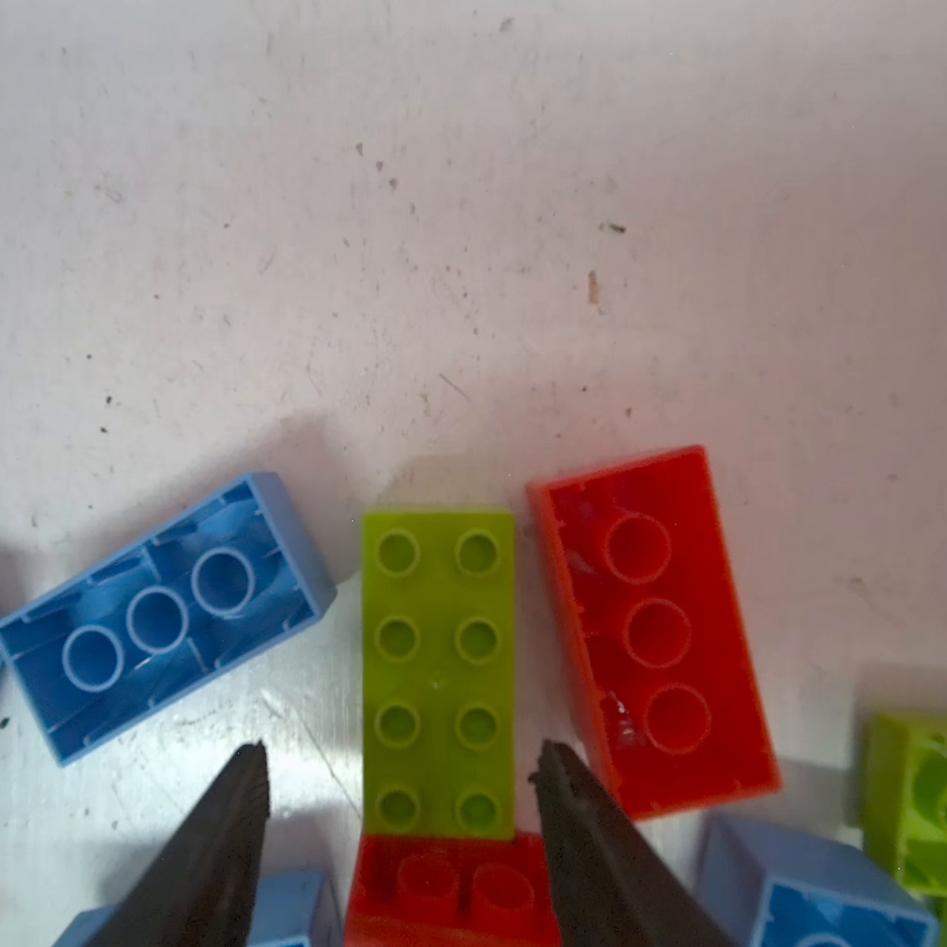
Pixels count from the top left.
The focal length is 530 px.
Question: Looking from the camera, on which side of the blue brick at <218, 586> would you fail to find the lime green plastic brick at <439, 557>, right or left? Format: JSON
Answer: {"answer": "left"}

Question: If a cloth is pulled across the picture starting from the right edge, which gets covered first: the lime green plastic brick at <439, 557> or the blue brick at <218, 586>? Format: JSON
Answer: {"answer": "the lime green plastic brick"}

